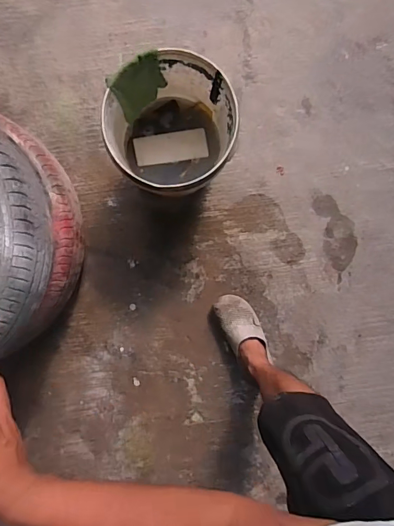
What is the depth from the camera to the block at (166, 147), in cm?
108.0
